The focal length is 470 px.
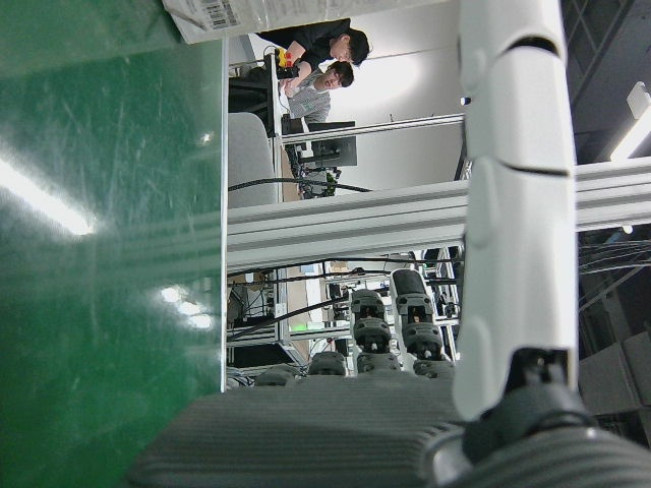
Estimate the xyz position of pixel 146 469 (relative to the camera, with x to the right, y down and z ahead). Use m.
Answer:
(-0.030, 0.038, 0.080)

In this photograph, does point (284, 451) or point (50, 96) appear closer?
point (284, 451)

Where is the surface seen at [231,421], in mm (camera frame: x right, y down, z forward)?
(-18, 32, 88)

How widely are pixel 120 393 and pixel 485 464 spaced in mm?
144

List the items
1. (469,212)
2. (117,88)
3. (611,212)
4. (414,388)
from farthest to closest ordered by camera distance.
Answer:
(611,212)
(117,88)
(414,388)
(469,212)

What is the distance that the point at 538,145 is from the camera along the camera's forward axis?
0.232 feet

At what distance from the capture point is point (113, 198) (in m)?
0.181

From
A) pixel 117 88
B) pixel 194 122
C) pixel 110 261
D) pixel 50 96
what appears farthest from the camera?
pixel 194 122

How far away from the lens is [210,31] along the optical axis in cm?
30.3

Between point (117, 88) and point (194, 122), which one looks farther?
point (194, 122)

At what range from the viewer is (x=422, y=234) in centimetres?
46.9

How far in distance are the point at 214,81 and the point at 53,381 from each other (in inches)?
11.08

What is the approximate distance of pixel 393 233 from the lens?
47.1cm

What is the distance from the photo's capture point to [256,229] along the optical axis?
48.3cm

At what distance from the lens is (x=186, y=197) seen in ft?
0.878

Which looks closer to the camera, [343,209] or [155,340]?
[155,340]

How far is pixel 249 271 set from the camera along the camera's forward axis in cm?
49.2

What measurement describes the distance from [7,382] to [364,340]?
0.535ft

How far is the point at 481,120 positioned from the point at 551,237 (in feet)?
0.072

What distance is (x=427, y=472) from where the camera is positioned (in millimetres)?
76

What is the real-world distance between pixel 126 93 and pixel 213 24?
0.388ft

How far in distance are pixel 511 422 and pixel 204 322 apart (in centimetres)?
23.3

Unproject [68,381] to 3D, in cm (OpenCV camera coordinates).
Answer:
(-7.7, 4.0, 14.0)
